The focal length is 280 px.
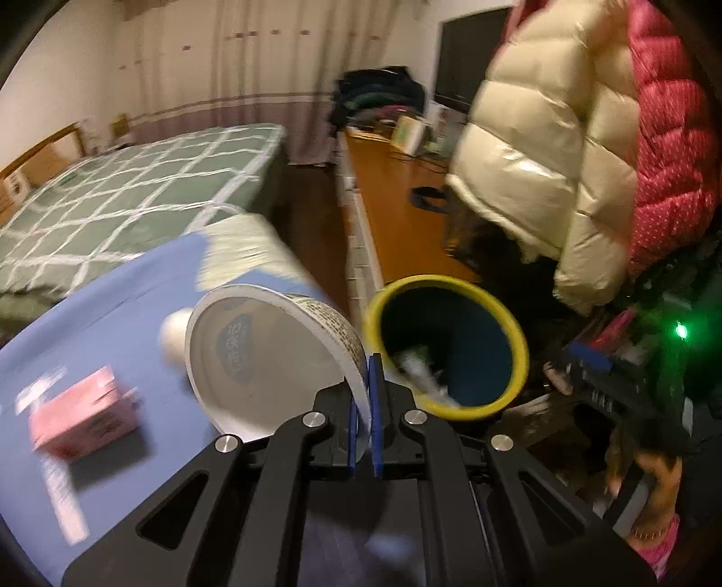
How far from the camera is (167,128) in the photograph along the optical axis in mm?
1984

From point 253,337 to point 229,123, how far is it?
9.666 feet

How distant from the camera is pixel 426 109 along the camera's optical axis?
168.9 centimetres

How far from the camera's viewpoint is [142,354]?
0.732 ft

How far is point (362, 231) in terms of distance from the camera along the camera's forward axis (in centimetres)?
86.0

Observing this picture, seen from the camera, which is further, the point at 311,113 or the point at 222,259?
the point at 311,113

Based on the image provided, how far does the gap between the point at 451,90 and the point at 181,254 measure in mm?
1435

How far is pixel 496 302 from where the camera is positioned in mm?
417

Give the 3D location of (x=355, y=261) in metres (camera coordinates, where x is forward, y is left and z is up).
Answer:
(1.033, 0.009, 0.134)

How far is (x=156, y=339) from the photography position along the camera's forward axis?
238 millimetres

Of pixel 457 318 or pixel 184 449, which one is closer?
pixel 184 449

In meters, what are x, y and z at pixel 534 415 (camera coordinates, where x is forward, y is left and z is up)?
(0.458, -0.370, -0.246)

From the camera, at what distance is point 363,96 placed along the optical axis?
1.707m

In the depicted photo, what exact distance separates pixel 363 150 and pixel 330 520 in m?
1.517

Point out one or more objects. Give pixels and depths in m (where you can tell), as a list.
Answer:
- white paper bowl [270,356]: 0.121 m
- yellow-rimmed bin [510,325]: 0.386 m
- pink carton [81,415]
- blue-covered worktop [113,316]

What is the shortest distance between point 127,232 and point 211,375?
906 mm

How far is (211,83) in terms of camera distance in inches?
71.36

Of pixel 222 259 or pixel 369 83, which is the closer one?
pixel 222 259
